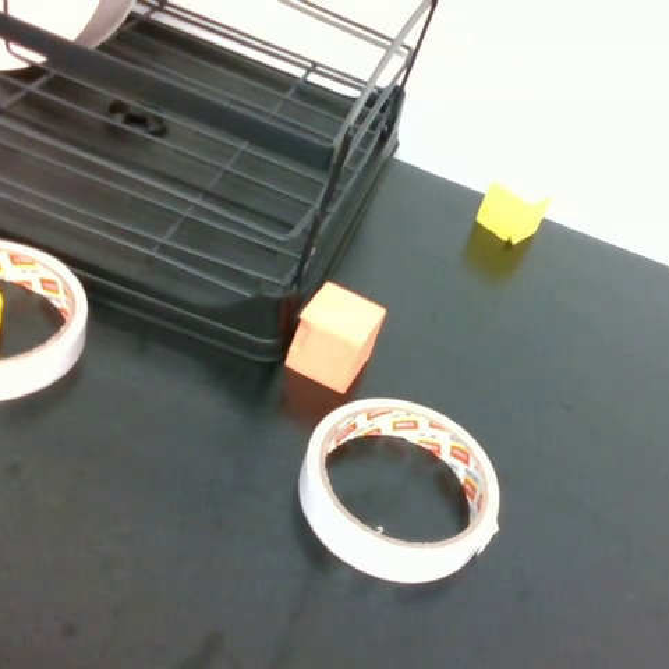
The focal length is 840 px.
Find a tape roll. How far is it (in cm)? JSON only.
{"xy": [389, 558], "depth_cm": 36.9}
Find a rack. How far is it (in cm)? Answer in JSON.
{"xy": [191, 160], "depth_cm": 53.4}
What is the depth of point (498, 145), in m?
0.657
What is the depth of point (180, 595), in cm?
33.7
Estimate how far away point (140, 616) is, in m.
0.326
